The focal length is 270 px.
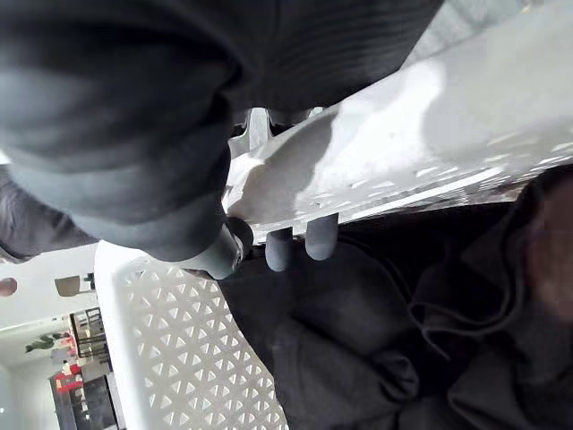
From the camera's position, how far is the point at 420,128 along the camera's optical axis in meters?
0.07

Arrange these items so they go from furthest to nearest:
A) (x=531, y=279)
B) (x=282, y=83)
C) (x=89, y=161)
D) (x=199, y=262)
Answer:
(x=531, y=279) → (x=199, y=262) → (x=282, y=83) → (x=89, y=161)

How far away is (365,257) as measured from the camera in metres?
0.19

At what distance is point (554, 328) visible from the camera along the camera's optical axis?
118 millimetres

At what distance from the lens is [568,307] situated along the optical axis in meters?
0.12

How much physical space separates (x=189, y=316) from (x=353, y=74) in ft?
0.58

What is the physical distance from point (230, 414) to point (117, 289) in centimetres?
12.1

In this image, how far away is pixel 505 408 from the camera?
12.3 centimetres

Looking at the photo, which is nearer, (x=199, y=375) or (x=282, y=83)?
(x=282, y=83)

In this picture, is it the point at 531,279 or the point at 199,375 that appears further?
the point at 199,375

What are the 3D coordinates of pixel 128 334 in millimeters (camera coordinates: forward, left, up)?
(157, 86, -63)

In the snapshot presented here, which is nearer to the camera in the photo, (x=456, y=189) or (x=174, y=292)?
(x=456, y=189)

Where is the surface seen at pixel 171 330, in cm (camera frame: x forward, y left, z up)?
(17.8, 7.0, -6.8)

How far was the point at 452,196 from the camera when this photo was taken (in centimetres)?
15.7

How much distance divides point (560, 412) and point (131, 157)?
0.635 feet

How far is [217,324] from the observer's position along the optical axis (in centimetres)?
20.2

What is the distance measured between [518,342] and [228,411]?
0.18m

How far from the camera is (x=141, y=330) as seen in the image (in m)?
0.16

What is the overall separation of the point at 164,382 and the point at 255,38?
18.9 cm

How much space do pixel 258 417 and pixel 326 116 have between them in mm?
224

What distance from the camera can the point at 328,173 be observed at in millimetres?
86

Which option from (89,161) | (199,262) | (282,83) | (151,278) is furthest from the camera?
(151,278)

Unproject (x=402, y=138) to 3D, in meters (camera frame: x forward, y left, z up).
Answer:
(0.071, -0.033, 0.023)
